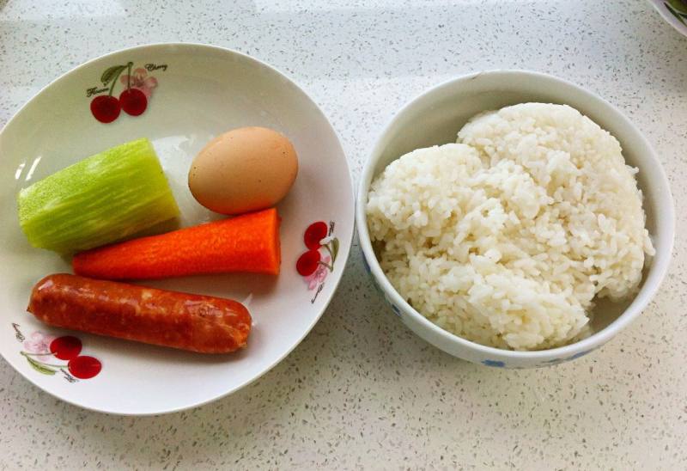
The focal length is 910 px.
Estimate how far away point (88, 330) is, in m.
0.466
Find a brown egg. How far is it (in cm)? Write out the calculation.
Pixel: (243, 170)
Endpoints: (189, 187), (295, 154)
Apparent size = sqrt((295 - 189)^2 + (187 - 154)^2) = 111 px
True size: about 5.8 cm
Depth = focal length * true size / apparent size = 910 * 5.8 / 111 = 47.5 cm
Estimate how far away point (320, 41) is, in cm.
55.4
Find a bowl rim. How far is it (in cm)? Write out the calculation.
Pixel: (471, 345)
Endpoints: (363, 169), (659, 285)
Apparent size = sqrt((659 - 363)^2 + (285 - 169)^2) = 318 px
True size: about 14.8 cm
Depth = focal length * true size / apparent size = 910 * 14.8 / 318 = 42.4 cm
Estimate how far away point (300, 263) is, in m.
0.481
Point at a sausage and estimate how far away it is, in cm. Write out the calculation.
Pixel: (142, 313)
Endpoints: (32, 296), (250, 330)
Apparent size = sqrt((250 - 32)^2 + (330 - 296)^2) = 221 px
True size: about 11.2 cm
Depth = focal length * true size / apparent size = 910 * 11.2 / 221 = 46.1 cm
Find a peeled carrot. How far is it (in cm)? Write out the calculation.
Pixel: (191, 251)
Endpoints: (74, 266), (278, 239)
Apparent size = sqrt((278 - 74)^2 + (266 - 239)^2) = 206 px
True size: about 11.0 cm
Depth = focal length * true size / apparent size = 910 * 11.0 / 206 = 48.6 cm
